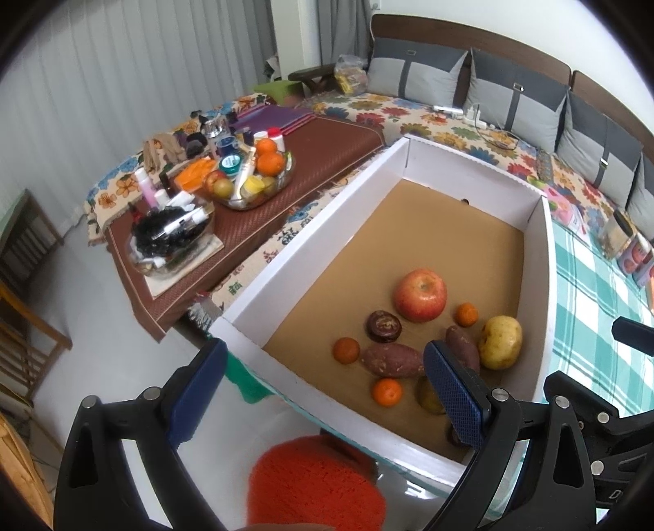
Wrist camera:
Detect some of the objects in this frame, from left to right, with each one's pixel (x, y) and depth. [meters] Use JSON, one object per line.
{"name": "pink bottle", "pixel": [145, 184], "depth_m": 0.560}
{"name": "glass jar", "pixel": [216, 129], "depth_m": 0.656}
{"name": "glass fruit bowl", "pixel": [245, 193], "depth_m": 0.535}
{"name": "white cardboard box", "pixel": [252, 320], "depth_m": 0.256}
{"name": "small orange", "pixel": [264, 145], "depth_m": 0.606}
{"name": "small orange", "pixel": [271, 164], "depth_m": 0.569}
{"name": "small orange", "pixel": [346, 350], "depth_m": 0.276}
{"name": "small orange", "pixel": [387, 392], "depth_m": 0.243}
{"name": "purple sweet potato", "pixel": [393, 360], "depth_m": 0.251}
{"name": "red apple", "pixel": [421, 296], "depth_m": 0.278}
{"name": "purple sweet potato", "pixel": [462, 346], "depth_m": 0.252}
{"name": "small orange", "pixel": [466, 314], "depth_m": 0.291}
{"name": "yellow potato", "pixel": [500, 343], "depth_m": 0.228}

